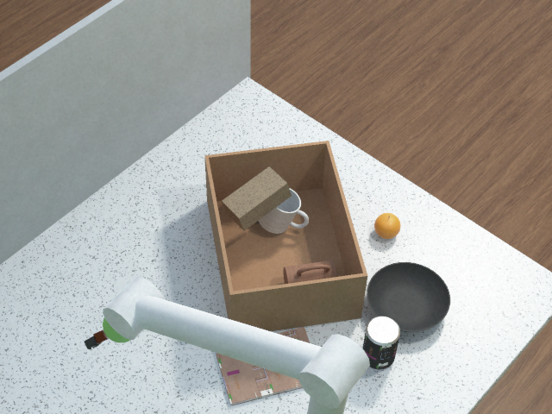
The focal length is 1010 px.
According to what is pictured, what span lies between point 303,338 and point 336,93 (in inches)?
71.52

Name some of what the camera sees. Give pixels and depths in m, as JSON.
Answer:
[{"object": "can", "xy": [381, 341], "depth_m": 2.148}, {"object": "bowl", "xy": [409, 296], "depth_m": 2.350}]

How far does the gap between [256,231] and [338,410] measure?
0.973 m

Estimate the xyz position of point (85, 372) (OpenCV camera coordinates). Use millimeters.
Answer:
(-416, 361, 2213)

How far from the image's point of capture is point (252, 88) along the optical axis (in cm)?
277.3

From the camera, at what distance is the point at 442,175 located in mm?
3667

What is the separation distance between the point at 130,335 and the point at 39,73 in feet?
2.300

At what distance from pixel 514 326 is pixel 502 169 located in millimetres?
1469

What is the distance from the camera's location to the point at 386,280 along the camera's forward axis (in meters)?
2.361

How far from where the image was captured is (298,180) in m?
2.511

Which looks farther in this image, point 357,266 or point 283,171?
point 283,171

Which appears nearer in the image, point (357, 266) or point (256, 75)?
point (357, 266)

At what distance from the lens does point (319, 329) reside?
7.522 ft

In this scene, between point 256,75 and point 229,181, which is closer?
point 229,181

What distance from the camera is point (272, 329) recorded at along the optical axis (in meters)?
2.281

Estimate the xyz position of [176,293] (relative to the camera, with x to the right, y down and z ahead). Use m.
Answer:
(-0.231, 0.201, 2.346)

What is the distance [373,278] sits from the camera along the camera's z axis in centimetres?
233.7

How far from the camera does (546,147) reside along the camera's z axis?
3762 millimetres
